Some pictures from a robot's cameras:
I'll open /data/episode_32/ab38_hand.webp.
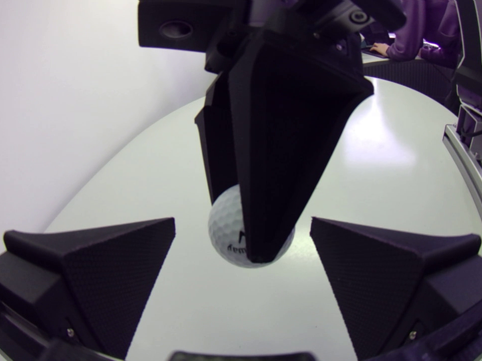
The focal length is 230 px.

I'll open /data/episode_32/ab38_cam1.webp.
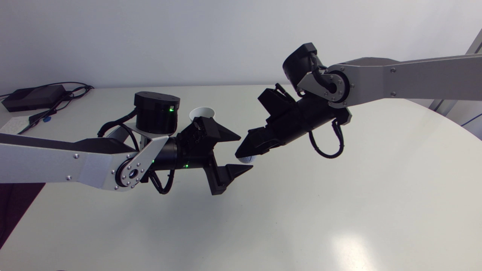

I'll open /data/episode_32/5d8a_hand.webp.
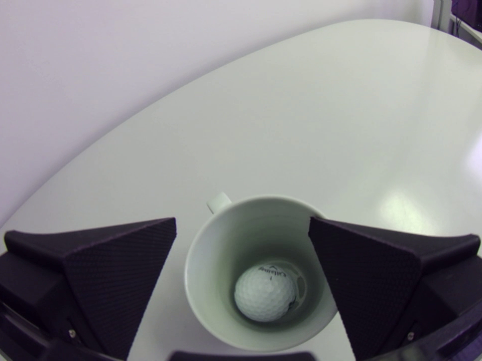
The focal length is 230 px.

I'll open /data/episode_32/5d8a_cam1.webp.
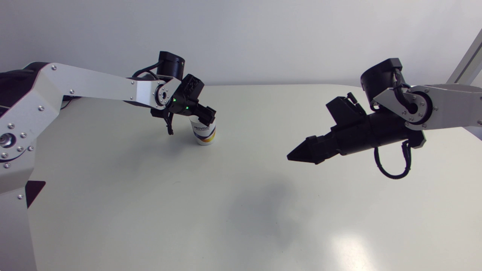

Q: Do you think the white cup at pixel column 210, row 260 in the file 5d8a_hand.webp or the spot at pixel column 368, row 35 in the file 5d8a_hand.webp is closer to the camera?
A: The white cup at pixel column 210, row 260 in the file 5d8a_hand.webp
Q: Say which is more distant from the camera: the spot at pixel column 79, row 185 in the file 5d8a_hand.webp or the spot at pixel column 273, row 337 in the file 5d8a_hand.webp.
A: The spot at pixel column 79, row 185 in the file 5d8a_hand.webp
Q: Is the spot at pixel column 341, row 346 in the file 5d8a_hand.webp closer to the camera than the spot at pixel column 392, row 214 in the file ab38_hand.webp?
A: Yep
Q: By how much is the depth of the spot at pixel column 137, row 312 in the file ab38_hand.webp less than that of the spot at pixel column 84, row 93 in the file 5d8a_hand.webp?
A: 24.6 centimeters
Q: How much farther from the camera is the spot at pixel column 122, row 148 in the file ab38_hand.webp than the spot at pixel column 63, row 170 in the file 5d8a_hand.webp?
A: 34.3 centimeters
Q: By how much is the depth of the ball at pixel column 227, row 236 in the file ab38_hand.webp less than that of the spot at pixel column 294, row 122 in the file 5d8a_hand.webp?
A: 19.4 centimeters
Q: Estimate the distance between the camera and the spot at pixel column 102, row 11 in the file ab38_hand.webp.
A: 50.3 centimeters
